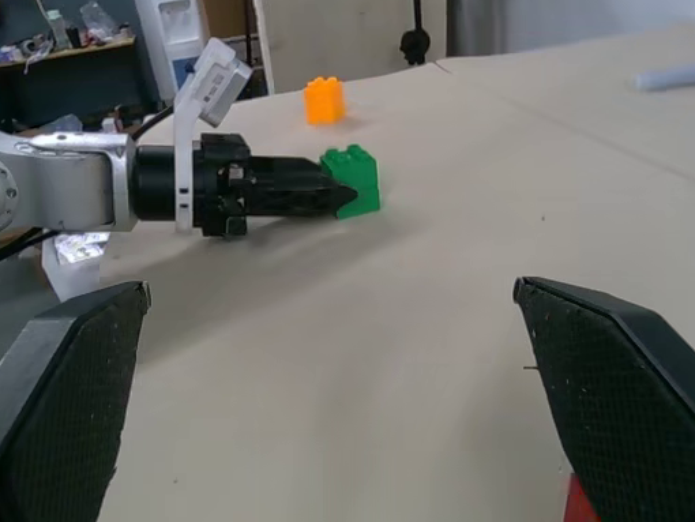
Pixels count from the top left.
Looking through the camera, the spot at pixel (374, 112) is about 57.9 centimetres away.
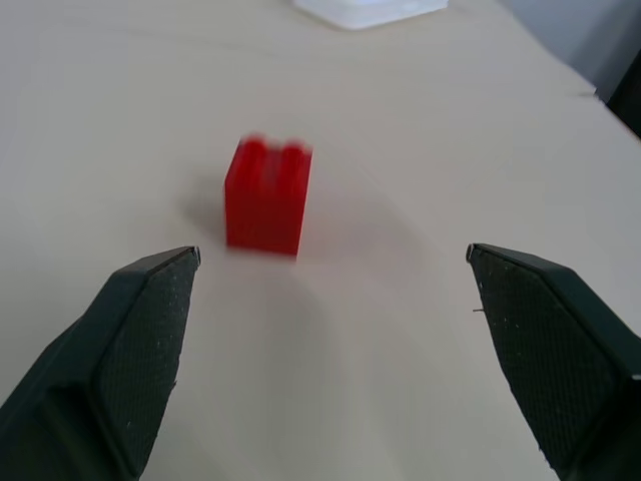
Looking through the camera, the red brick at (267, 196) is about 14.8 centimetres away.
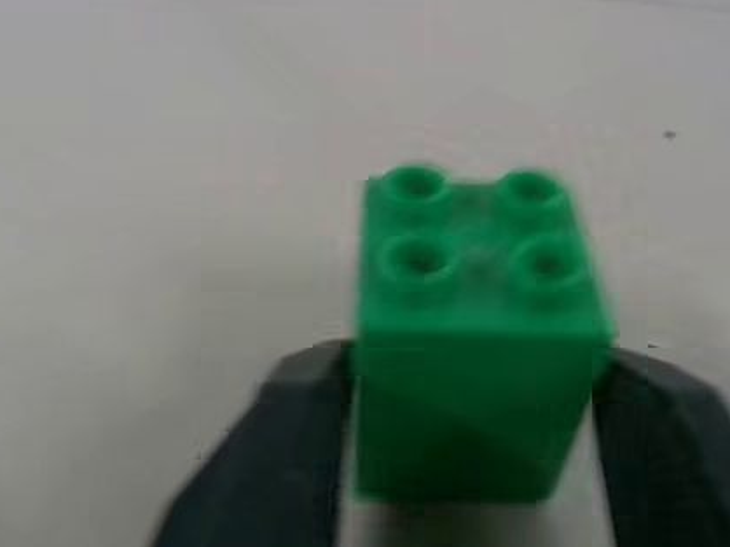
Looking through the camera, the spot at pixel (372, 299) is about 8.8 centimetres away.
